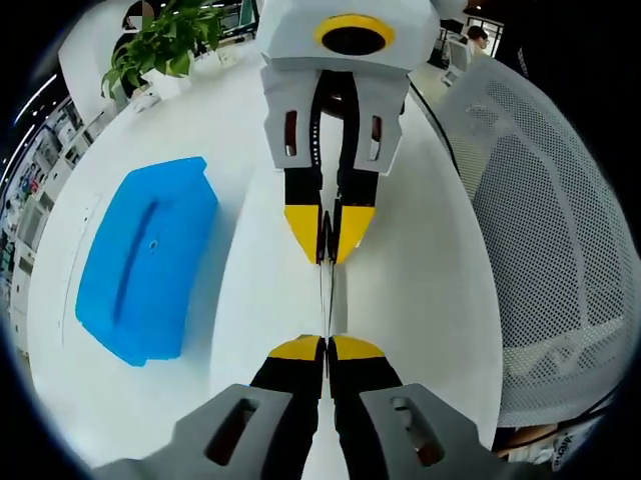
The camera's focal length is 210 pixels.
Please compute the straight-line distance between the blue container @ (x=145, y=255) and the tweezers @ (x=327, y=300). (in cm) Around 18.6 centimetres, point to point.
The tweezers @ (x=327, y=300) is less than 6 centimetres from camera, true? Return a boolean. false
If I'm looking through this camera, how far away is the blue container @ (x=145, y=255) (cm)? About 15.8 centimetres from the camera.
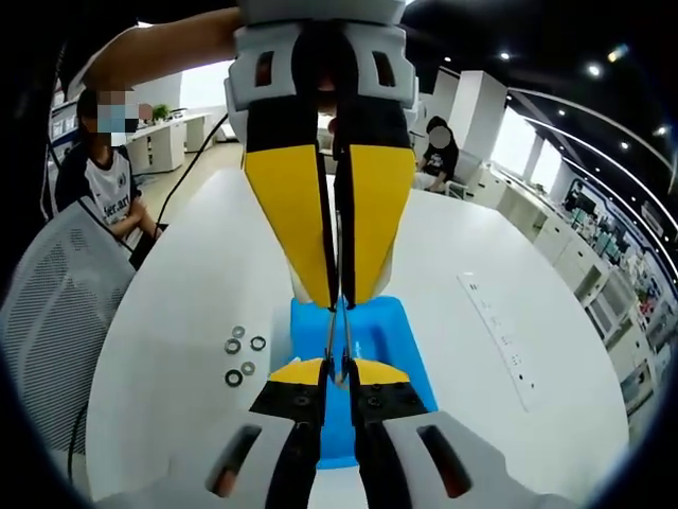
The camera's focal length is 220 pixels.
Please compute the straight-line distance between the point at (x=357, y=259) and the point at (x=162, y=277). (in cm) Around 33.5 centimetres, point to point.
The point at (x=357, y=259) is less than 4.9 centimetres from camera, true? Return a boolean. false
If I'm looking through this camera, how far away is the point at (x=411, y=109) (cm)? About 6.8 centimetres from the camera.
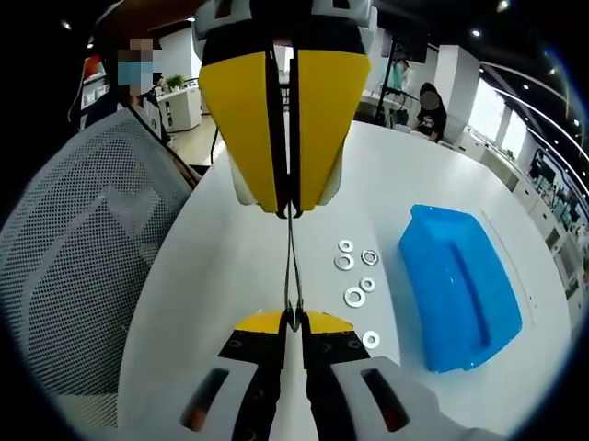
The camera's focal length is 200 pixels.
Please compute the straight-line distance between the point at (x=427, y=88) and the point at (x=226, y=273). (in cm) Around 226.3 centimetres, point to point.
The point at (x=226, y=273) is less than 31 centimetres from camera, true? Return a boolean. true
If I'm looking through this camera, how far away is the point at (x=281, y=205) (cm)? About 5.4 centimetres from the camera.
